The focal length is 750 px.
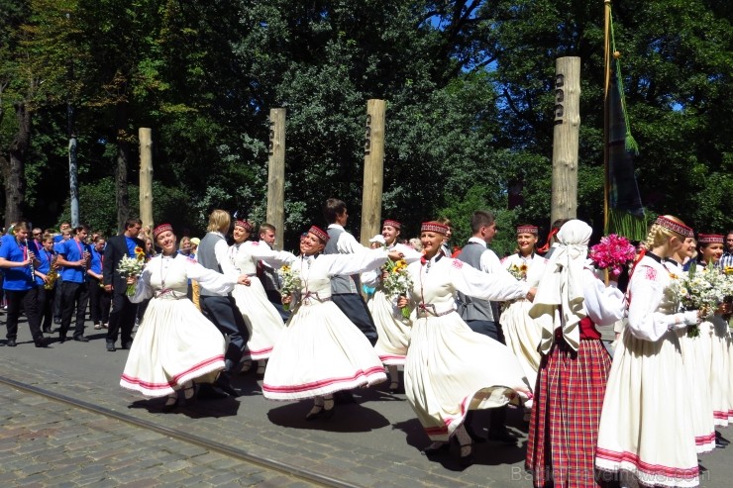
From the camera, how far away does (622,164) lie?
31.5 feet

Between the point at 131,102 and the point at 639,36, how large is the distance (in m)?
16.1

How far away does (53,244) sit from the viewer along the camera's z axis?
45.8 feet

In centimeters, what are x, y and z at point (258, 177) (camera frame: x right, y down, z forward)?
(-312, -191, 2147)

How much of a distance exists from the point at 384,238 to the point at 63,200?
32439 millimetres

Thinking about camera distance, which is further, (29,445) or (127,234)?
(127,234)

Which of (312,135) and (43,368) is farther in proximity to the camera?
(312,135)

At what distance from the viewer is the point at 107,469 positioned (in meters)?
5.72

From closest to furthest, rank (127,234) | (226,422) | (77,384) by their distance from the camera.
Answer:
(226,422) < (77,384) < (127,234)

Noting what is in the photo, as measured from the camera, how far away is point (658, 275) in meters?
4.79

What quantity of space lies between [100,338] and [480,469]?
908 centimetres

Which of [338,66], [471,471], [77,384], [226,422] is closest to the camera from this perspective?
[471,471]

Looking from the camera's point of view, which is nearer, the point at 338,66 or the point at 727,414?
the point at 727,414

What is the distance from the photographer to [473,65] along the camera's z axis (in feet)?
101

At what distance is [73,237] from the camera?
1398 cm

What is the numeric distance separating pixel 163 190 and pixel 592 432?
27262mm

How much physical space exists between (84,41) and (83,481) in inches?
841

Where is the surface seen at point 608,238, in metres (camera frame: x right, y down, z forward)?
(1.57, -0.04, 4.84)

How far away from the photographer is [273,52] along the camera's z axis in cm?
2109

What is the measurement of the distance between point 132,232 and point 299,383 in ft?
19.8

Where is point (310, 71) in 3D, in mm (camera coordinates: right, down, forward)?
(-1537, -4732, 20469)

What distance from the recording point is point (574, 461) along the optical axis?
4.85m

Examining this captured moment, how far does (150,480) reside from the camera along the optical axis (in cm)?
548
